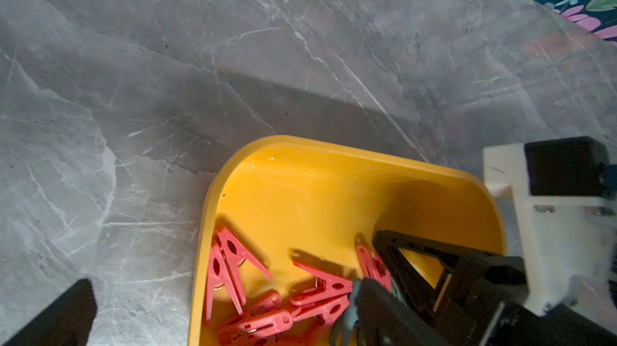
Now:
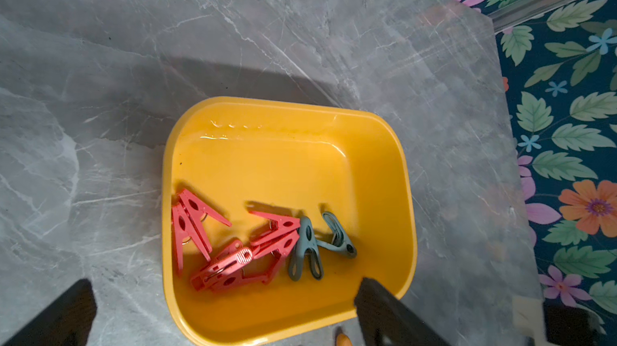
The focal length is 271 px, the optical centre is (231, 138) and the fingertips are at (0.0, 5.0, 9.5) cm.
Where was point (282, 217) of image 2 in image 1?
[332, 276]
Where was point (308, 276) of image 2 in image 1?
out of view
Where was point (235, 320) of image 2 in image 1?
out of view
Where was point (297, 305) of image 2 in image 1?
out of view
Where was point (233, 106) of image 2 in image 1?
[297, 147]
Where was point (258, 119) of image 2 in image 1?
[322, 162]
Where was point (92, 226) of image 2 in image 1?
[121, 251]
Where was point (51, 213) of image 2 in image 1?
[82, 231]
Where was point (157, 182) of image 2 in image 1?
[195, 213]
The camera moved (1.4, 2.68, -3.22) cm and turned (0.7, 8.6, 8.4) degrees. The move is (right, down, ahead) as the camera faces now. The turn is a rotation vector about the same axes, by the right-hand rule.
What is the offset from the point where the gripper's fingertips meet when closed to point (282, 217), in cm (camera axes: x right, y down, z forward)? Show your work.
In image 1: (332, 276)
Lens distortion: small
Corrected for the turn = (332, 276) rotated by (-0.7, -8.6, -8.4) degrees = (307, 261)
Parallax in y = 261 - 217 = 44 px
Pixels from centre = 261 - 138 = 123 px
Depth = (focal length * move down - pixels from centre * move ahead) / parallax = (271 * 2.68 - 123 * (-3.22)) / 44 = (726.28 - (-396.06)) / 44 = 1122.34 / 44 = 25.5 cm
Right of the camera ≈ 4.7 cm
Down from the camera ≈ 6.9 cm
Offset = (right, down, depth) - fingertips = (4.7, 6.9, 25.5) - (0.0, 5.0, 9.5) = (4.7, 1.9, 16.0) cm
Between the fingers? no
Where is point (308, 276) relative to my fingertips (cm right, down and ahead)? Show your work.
In image 1: out of view, so can't triangulate
Estimated depth ≈ 26.4 cm
Right of the camera ≈ 7.5 cm
Down from the camera ≈ 12.6 cm
Offset = (right, down, depth) - fingertips = (7.5, 12.6, 26.4) - (0.0, 5.0, 9.5) = (7.5, 7.6, 16.9) cm
Between the fingers? no
